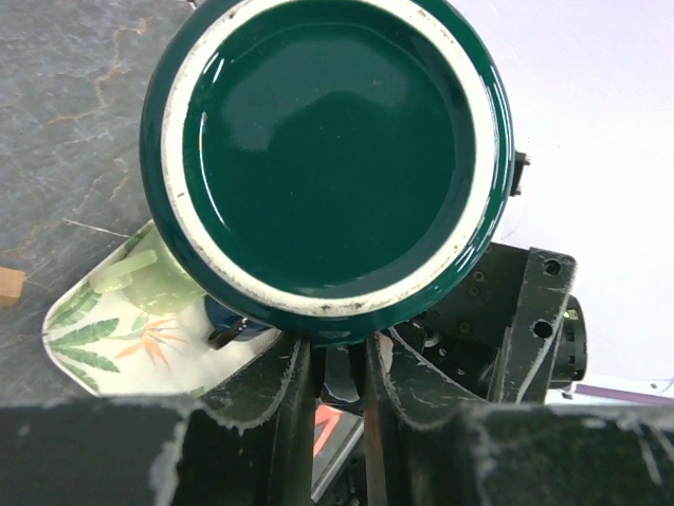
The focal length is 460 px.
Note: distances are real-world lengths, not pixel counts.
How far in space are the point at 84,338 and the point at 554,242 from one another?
625 mm

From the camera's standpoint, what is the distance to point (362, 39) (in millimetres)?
95

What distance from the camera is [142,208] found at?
21.38 inches

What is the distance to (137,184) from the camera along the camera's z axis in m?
0.549

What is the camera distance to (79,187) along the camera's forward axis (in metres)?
0.496

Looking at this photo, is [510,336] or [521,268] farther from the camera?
[521,268]

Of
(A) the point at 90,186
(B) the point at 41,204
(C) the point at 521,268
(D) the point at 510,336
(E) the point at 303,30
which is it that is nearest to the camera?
(E) the point at 303,30

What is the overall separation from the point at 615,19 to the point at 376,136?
0.623 meters

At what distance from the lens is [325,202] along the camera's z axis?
0.326 feet

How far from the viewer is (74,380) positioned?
0.418 meters

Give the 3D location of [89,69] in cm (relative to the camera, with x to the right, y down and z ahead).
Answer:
(-30.5, -22.7, 56.5)

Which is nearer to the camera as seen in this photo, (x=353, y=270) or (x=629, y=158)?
(x=353, y=270)

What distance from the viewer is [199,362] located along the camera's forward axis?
510 millimetres

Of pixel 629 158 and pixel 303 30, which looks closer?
pixel 303 30

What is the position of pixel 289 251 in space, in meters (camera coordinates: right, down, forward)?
(-0.010, 0.000, 0.101)

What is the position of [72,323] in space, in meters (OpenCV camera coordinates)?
(-0.249, 0.066, 0.433)

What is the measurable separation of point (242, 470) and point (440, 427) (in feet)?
0.047

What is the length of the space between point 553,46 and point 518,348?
55.2 cm

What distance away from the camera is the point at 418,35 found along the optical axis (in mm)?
92

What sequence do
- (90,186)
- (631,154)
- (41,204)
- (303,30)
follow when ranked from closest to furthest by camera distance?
(303,30)
(41,204)
(90,186)
(631,154)

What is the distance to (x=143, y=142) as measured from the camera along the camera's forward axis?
0.096 m

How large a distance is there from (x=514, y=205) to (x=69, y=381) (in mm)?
609

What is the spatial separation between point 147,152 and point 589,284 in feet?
2.362
